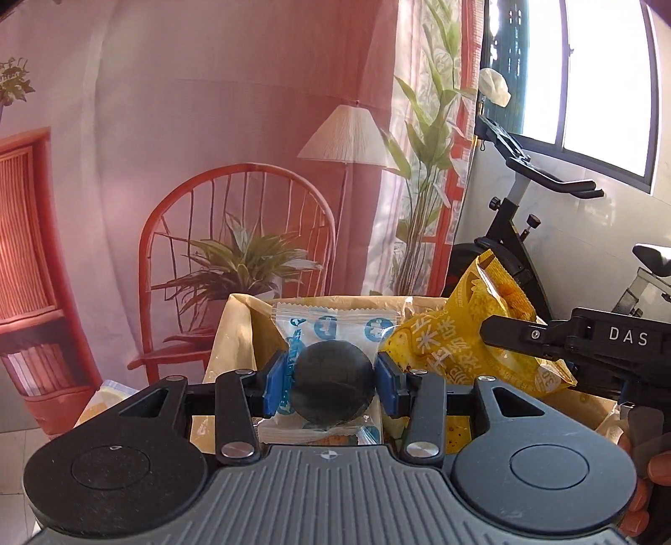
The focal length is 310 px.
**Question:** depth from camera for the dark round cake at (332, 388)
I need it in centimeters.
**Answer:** 12.1 cm.

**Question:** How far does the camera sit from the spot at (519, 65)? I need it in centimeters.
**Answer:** 112.0 cm.

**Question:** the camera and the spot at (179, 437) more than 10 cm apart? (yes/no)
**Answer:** No.

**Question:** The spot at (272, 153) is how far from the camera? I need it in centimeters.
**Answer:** 50.6 cm.

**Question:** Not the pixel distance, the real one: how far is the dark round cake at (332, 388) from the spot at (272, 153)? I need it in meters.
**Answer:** 0.479 m.

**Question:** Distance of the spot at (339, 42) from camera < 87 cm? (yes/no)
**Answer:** Yes.

